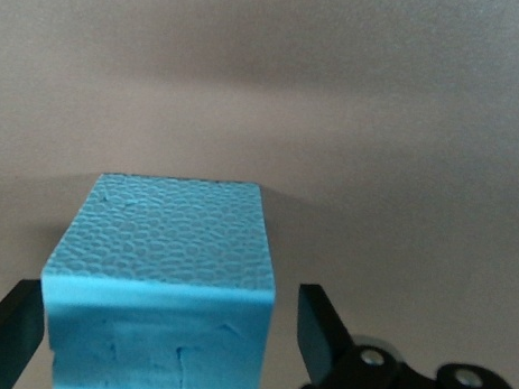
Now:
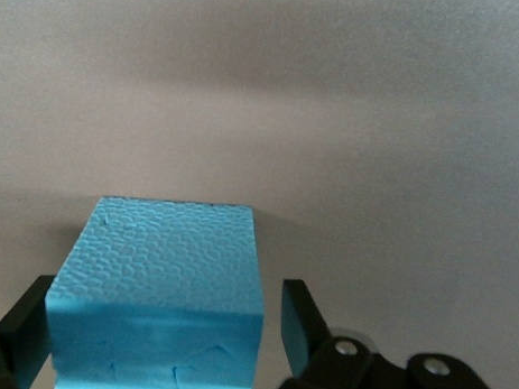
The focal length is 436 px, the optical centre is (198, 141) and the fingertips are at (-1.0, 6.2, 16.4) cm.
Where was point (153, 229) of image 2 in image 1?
[155, 205]
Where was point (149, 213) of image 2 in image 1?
[151, 190]
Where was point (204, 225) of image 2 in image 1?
[209, 202]
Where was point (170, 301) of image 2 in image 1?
[174, 279]
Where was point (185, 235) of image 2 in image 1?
[189, 212]
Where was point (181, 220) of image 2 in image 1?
[184, 196]
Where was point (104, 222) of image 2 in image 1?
[104, 198]
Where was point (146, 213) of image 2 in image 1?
[148, 190]
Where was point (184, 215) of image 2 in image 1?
[188, 192]
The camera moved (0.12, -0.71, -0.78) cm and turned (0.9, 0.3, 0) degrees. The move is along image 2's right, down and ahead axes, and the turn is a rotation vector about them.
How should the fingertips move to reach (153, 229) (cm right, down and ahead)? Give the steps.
Match in image 1: (155, 205)
Lens distortion: small
Without the rotation = (155, 205) rotated by (-0.9, -0.3, 0) degrees = (153, 212)
Parallax in y = 212 - 229 = -17 px
Pixels from centre = 212 - 141 = 71 px
Depth = (focal length * move down - pixels from centre * move ahead) / parallax = (436 * (-0.71) - 71 * (-0.78)) / (-17) = (-309.56 - (-55.38)) / (-17) = -254.18 / (-17) = 15.0 cm
Right of the camera = (x - centre x) * depth / focal length = (153 - 198) * 15.0 / 436 = -1.5 cm
Down from the camera = (y - centre y) * depth / focal length = (229 - 141) * 15.0 / 436 = 3.0 cm
Offset = (right, down, depth) - fingertips = (-1.5, 3.0, 15.0) - (-1.0, 6.2, 16.4) = (-0.5, -3.2, -1.4) cm
Between the fingers? no
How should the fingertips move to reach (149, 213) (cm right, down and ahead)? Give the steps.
Match in image 1: (151, 190)
Lens distortion: small
Without the rotation = (151, 190) rotated by (-0.9, -0.3, 0) degrees = (149, 197)
Parallax in y = 197 - 213 = -16 px
Pixels from centre = 197 - 141 = 56 px
Depth = (focal length * move down - pixels from centre * move ahead) / parallax = (436 * (-0.71) - 56 * (-0.78)) / (-16) = (-309.56 - (-43.68)) / (-16) = -265.88 / (-16) = 16.6 cm
Right of the camera = (x - centre x) * depth / focal length = (149 - 198) * 16.6 / 436 = -1.9 cm
Down from the camera = (y - centre y) * depth / focal length = (213 - 141) * 16.6 / 436 = 2.7 cm
Offset = (right, down, depth) - fingertips = (-1.9, 2.7, 16.6) - (-1.0, 6.2, 16.4) = (-0.9, -3.5, 0.2) cm
Between the fingers? no
